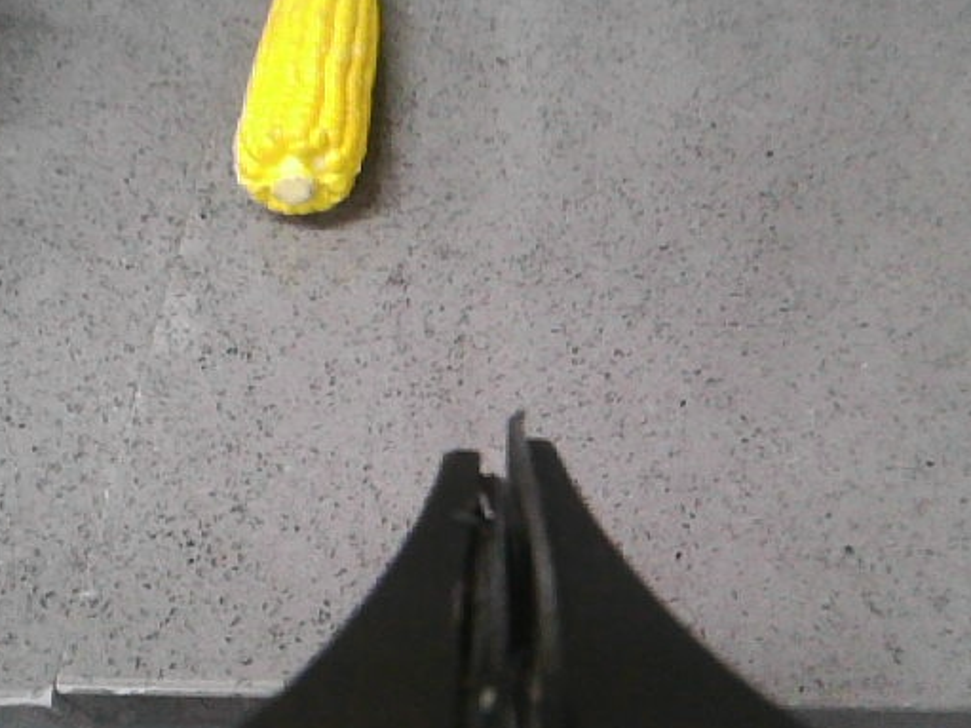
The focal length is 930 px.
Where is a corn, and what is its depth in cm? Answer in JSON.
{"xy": [310, 67], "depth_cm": 35.2}
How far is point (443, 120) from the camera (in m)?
0.406
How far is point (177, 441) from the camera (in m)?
0.310
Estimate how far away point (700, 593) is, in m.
0.282
